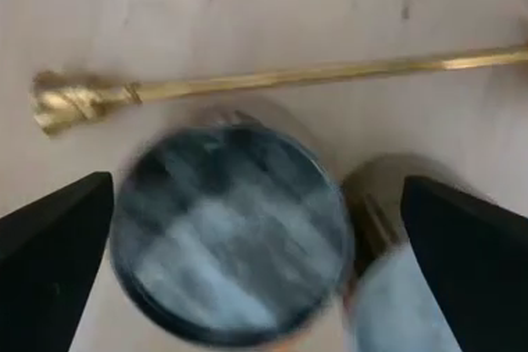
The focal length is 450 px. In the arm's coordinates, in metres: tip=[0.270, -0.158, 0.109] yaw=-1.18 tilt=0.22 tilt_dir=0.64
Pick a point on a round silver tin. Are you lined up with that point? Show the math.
Round silver tin: at (231, 234)
Going straight down, the gripper lands at: (252, 161)
Offset right in the picture ≈ -0.007 m
Offset up in the picture ≈ -0.024 m
Picture right, in the arm's axes = (cos(yaw), sin(yaw)) = (cos(-1.18), sin(-1.18)) = (0.381, -0.925)
Picture up, in the arm's axes = (-sin(yaw), cos(yaw)) = (0.925, 0.381)
Move = offset right × picture right + offset up × picture up = -0.007 × (0.381, -0.925) + (-0.024) × (0.925, 0.381) = (-0.025, -0.003) m
Target = tip + move = (0.270, -0.158) + (-0.025, -0.003) = (0.245, -0.161) m
Distance to move = √((-0.025)² + (-0.003)²) = 0.025 m
Lined up (within 0.02 m)? 0.025 ≥ 0.02, so no
